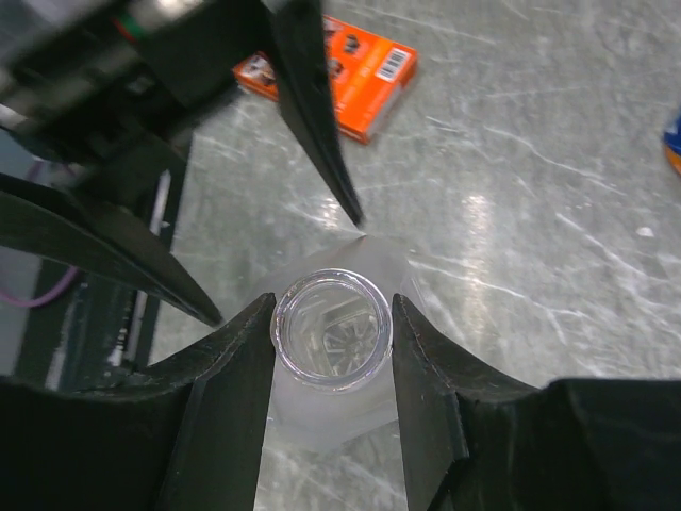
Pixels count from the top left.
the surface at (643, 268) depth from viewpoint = 0.333 metres.
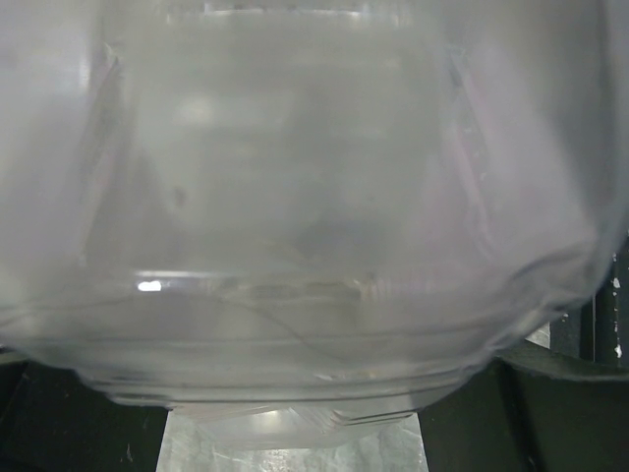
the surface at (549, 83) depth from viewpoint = 0.276 metres.
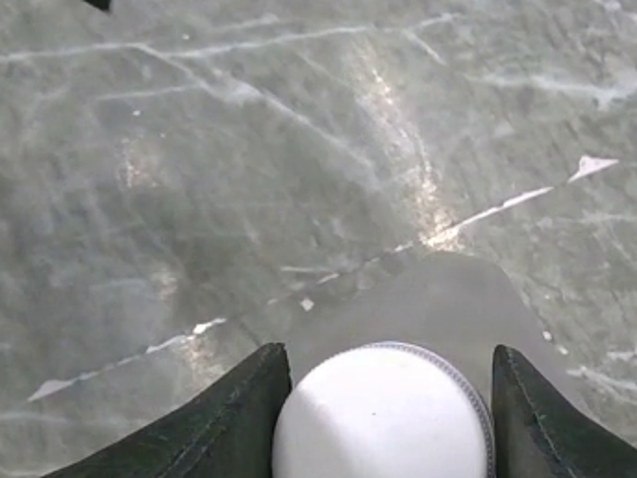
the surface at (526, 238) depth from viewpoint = 0.361 metres.
